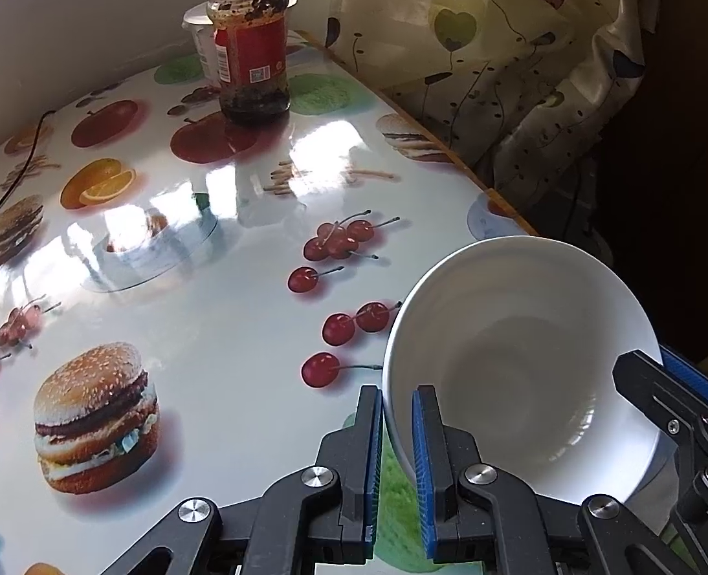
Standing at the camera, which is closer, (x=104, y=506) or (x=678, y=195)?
(x=104, y=506)

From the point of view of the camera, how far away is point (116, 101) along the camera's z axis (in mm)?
366

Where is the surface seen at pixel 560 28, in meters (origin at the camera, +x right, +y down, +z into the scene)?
(0.258, -0.343, 0.386)

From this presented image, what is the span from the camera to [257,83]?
0.955ft

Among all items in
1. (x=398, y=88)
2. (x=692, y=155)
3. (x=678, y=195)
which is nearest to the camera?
(x=398, y=88)

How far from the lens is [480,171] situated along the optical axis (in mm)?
479

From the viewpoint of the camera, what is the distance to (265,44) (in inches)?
10.48

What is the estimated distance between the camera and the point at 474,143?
0.452m

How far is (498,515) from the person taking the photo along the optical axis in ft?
0.205

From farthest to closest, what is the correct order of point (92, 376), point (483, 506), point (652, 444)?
1. point (92, 376)
2. point (652, 444)
3. point (483, 506)

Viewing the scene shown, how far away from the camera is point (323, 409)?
0.194 m

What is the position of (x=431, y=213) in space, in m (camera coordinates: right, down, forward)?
(0.053, -0.051, 0.268)

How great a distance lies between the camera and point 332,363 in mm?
207

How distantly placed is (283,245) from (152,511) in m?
0.176

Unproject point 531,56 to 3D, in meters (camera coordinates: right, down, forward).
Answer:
(0.216, -0.295, 0.403)

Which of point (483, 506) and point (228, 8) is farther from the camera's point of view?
point (228, 8)

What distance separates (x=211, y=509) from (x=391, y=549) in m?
0.126

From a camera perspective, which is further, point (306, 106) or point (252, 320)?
point (306, 106)

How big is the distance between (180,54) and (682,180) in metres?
0.929

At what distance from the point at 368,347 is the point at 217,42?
0.264 m

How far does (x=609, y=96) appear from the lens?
1.234 feet

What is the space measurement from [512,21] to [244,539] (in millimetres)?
529

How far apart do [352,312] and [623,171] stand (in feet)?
2.662
